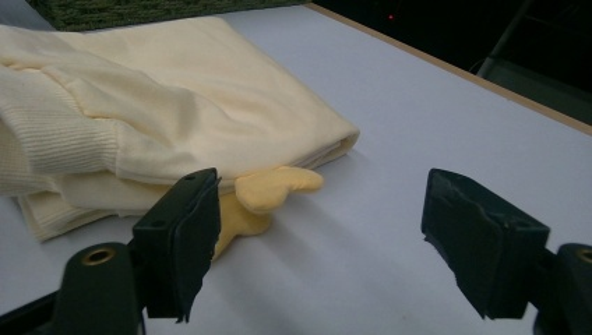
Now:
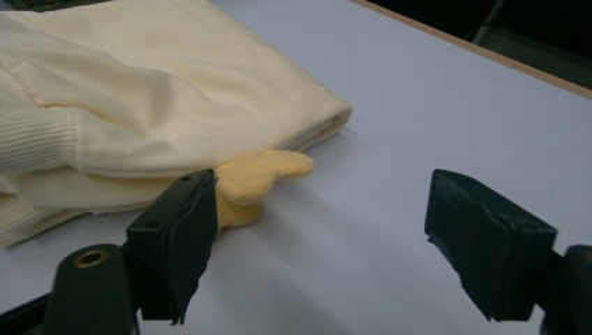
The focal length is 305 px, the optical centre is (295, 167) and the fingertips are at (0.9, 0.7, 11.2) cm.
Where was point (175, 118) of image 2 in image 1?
[199, 133]
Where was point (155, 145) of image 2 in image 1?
[182, 156]
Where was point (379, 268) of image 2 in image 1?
[378, 280]
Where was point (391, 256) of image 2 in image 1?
[390, 269]
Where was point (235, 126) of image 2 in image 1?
[252, 143]
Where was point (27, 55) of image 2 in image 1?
[78, 72]
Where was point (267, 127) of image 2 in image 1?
[281, 145]
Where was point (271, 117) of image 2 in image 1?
[285, 136]
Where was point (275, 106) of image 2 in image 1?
[289, 126]
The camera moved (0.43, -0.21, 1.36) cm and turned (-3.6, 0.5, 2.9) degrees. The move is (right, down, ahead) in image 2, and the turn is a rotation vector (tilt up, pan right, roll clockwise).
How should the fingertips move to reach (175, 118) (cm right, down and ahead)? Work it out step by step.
In image 1: (199, 133)
Lens distortion: small
Corrected for the turn = (199, 133) rotated by (3.6, -0.5, -2.9) degrees = (193, 118)
Parallax in x = 193 - 175 = 18 px
Pixels from centre = 193 - 295 = -102 px
Depth = (focal length * move right - pixels from centre * move ahead) / parallax = (305 * 0.43 - (-102) * 1.36) / 18 = (131.15 - (-138.72)) / 18 = 269.87 / 18 = 15.0 cm
Right of the camera = (x - centre x) * depth / focal length = (175 - 295) * 15.0 / 305 = -5.9 cm
Down from the camera = (y - centre y) * depth / focal length = (118 - 167) * 15.0 / 305 = -2.4 cm
Offset = (right, down, depth) - fingertips = (-5.9, -2.4, 15.0) - (0.9, 0.7, 11.2) = (-6.8, -3.1, 3.8) cm
Between the fingers? no
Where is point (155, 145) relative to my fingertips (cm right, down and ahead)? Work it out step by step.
In image 1: (182, 156)
Lens distortion: small
Corrected for the turn = (182, 156) rotated by (3.6, -0.5, -2.9) degrees = (178, 143)
Parallax in x = 178 - 155 = 23 px
Pixels from centre = 178 - 295 = -117 px
Depth = (focal length * move right - pixels from centre * move ahead) / parallax = (305 * 0.43 - (-117) * 1.36) / 23 = (131.15 - (-159.12)) / 23 = 290.27 / 23 = 12.6 cm
Right of the camera = (x - centre x) * depth / focal length = (155 - 295) * 12.6 / 305 = -5.8 cm
Down from the camera = (y - centre y) * depth / focal length = (145 - 167) * 12.6 / 305 = -0.9 cm
Offset = (right, down, depth) - fingertips = (-5.8, -0.9, 12.6) - (0.9, 0.7, 11.2) = (-6.7, -1.6, 1.4) cm
Between the fingers? no
